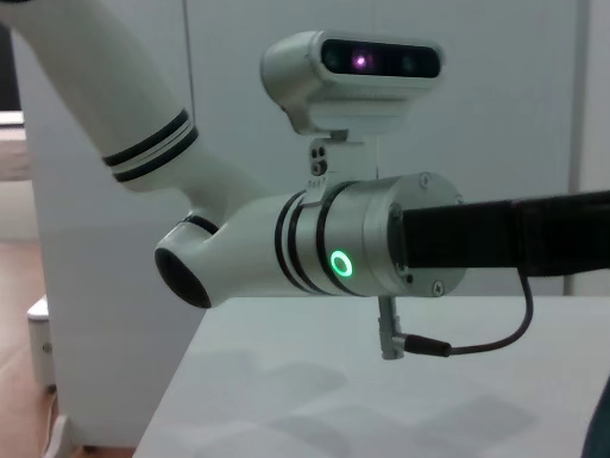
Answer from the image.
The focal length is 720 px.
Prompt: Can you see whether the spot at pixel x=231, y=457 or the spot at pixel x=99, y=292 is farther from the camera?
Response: spot at pixel x=99, y=292

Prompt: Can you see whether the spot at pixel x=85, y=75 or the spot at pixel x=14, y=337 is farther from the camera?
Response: spot at pixel x=14, y=337

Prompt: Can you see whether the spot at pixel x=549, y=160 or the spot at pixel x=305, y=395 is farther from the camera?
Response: spot at pixel x=549, y=160

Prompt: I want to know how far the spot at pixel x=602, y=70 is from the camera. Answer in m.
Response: 1.131

